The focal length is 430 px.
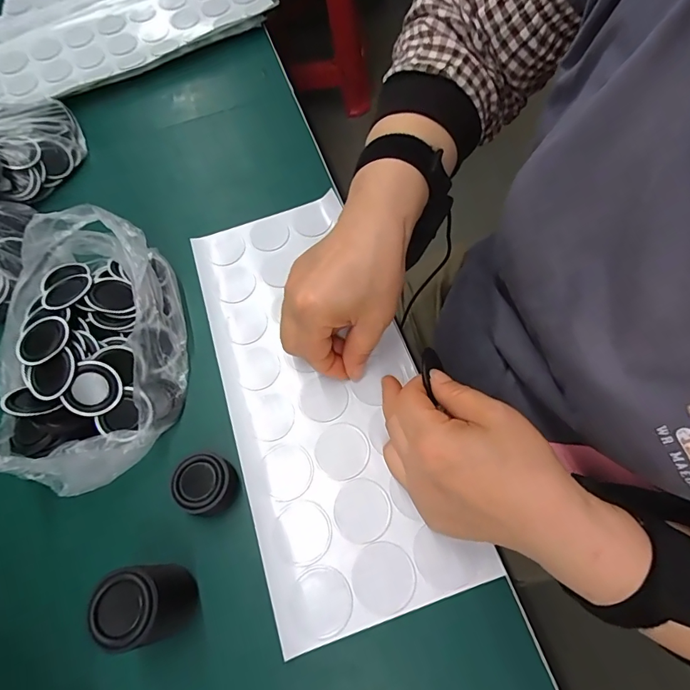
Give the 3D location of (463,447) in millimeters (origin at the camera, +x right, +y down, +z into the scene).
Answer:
(62, 54, 228)

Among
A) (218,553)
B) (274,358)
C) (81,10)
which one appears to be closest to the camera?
(218,553)

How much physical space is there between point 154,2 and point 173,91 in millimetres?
156

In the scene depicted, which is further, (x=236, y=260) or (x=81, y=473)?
(x=236, y=260)

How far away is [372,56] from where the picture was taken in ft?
4.927

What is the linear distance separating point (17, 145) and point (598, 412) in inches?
20.97

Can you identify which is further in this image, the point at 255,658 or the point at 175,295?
the point at 175,295

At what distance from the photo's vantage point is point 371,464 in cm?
29.9

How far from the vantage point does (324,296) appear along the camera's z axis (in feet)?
0.873

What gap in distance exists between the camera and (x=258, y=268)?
376mm

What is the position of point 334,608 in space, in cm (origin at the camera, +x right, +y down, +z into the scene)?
(-0.6, 16.2, 26.5)

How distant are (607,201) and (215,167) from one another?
0.360 meters

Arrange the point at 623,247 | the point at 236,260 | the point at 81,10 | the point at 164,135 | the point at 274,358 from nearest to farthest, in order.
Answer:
1. the point at 623,247
2. the point at 274,358
3. the point at 236,260
4. the point at 164,135
5. the point at 81,10

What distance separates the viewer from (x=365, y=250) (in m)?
0.270

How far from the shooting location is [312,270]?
28.1 centimetres

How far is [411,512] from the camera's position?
284mm

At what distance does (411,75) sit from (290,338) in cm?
19.7

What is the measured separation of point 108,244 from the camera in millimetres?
342

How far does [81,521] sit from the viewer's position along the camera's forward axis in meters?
0.287

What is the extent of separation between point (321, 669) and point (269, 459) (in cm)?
12.7

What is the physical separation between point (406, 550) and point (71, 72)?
61.5 cm

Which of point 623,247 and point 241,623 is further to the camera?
point 241,623

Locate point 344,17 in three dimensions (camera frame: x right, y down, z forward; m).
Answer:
(-0.001, -1.072, 1.413)
